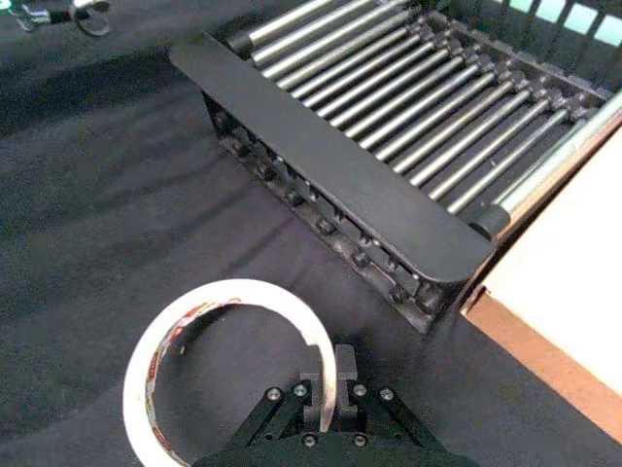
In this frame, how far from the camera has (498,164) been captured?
27.3 cm

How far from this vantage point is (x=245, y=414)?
0.663 ft

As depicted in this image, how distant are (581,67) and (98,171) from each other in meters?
0.387

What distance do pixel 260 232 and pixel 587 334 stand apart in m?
0.205

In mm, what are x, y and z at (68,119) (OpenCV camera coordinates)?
(-221, -109, 342)

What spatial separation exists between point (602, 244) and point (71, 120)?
0.428m

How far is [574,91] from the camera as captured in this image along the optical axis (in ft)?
0.972

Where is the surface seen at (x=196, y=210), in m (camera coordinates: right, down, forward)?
(-0.085, -0.021, 0.277)

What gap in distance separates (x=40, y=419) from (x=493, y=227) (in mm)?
251

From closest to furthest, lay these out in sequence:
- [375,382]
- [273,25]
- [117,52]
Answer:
[375,382]
[273,25]
[117,52]

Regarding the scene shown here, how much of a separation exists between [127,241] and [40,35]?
32.7cm

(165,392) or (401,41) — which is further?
(401,41)

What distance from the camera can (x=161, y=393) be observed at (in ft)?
0.687

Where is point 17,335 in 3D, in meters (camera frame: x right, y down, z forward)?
(-0.183, 0.059, 0.233)

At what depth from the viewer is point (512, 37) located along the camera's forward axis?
0.319 m

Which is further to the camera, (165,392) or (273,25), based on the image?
(273,25)

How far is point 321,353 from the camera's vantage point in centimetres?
17.7

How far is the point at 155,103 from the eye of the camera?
0.346 metres

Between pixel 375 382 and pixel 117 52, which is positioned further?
pixel 117 52

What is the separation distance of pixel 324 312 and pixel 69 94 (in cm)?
32.8

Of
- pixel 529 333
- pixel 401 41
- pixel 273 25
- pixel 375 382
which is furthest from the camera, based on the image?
pixel 401 41

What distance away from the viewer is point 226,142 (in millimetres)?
306

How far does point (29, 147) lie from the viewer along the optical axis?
325 mm
